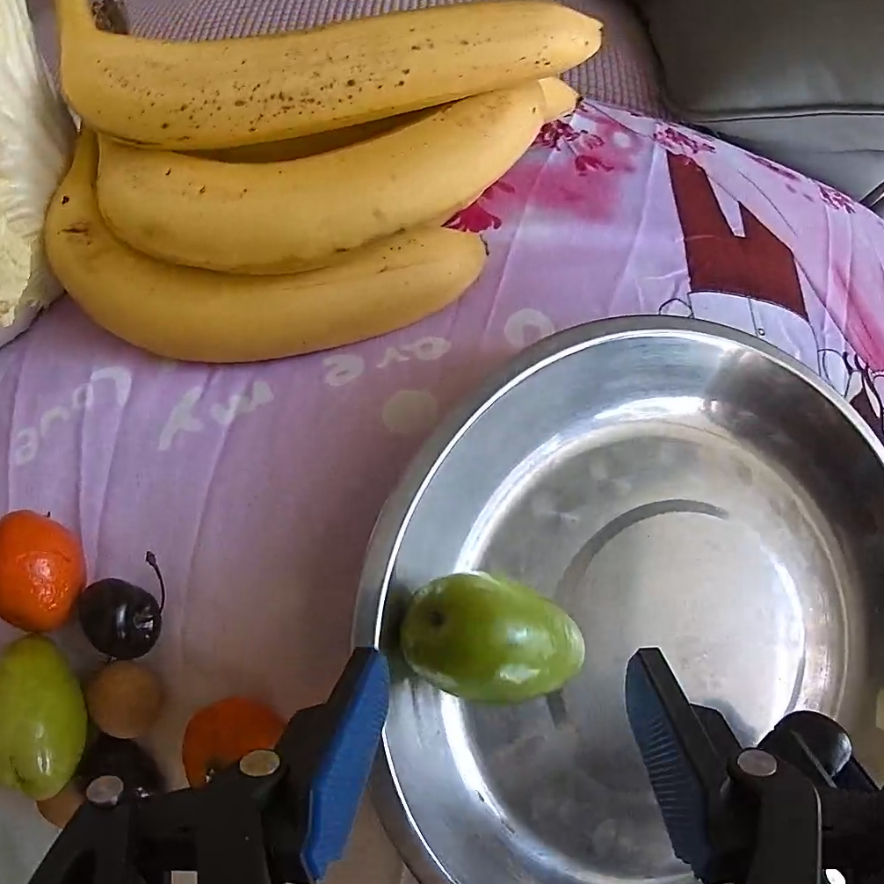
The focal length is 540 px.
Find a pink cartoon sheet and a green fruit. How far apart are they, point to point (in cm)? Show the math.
Pink cartoon sheet: at (226, 428), depth ≈ 16.2 cm
Green fruit: at (489, 638), depth ≈ 13.3 cm
Difference across the image ≈ 10.8 cm
Depth difference = 16.2 - 13.3 = 2.9 cm
Straight-line distance = sqrt(difference across the image^2 + depth difference^2) = sqrt(10.8^2 + 2.9^2) = 11.2 cm
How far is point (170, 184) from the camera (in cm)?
11.2
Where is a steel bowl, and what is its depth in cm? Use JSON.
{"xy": [814, 411], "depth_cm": 18.7}
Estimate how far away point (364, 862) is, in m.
0.140
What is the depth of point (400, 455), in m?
0.170
